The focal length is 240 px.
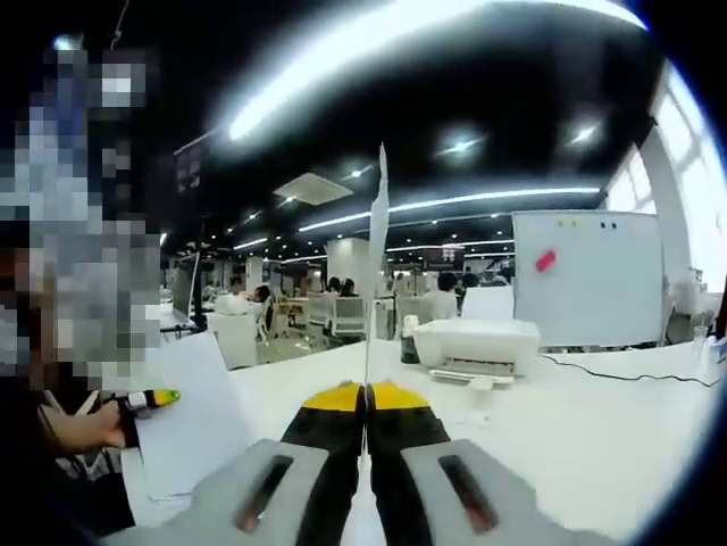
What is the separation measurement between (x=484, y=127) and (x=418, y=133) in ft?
2.452

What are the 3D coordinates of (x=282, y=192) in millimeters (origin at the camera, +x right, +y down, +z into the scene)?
(-1236, -1251, 3299)

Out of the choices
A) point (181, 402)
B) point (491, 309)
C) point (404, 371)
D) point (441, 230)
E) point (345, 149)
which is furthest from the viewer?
point (441, 230)

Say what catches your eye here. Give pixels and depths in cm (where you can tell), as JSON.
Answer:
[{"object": "white sheet", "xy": [195, 410], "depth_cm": 26.5}, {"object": "white table", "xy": [591, 421]}, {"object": "whiteboard", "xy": [585, 279]}, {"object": "single sheet", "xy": [376, 262]}, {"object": "white printer", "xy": [475, 344], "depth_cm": 66.1}]

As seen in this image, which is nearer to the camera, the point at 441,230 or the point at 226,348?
the point at 226,348

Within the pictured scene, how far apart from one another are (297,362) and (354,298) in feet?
7.310

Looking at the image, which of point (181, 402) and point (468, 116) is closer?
point (181, 402)

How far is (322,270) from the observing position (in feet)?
16.866

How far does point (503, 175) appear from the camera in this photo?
287.2cm

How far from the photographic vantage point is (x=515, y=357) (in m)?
0.596

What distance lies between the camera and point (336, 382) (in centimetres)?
64.8

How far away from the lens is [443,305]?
7.478 feet

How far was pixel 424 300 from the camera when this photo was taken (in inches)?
92.99

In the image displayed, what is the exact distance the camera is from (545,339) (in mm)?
777

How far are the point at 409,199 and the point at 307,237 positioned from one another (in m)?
2.368

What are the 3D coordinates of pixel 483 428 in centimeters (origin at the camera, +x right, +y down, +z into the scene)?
(23.5, 30.1, 36.1)

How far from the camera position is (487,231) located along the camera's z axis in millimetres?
4503

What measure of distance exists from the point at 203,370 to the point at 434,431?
416 millimetres
